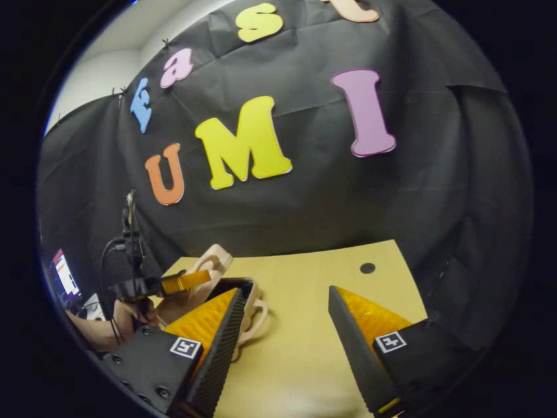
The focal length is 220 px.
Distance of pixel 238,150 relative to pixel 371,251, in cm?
The distance is about 68.4 cm.
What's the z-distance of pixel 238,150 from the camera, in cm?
Approximately 81.2 cm.
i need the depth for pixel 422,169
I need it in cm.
I'd estimate 65.2 cm.
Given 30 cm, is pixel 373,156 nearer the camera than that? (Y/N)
N
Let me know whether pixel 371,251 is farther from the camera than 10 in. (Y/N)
Y
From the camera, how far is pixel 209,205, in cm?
Looks like 95.7 cm.
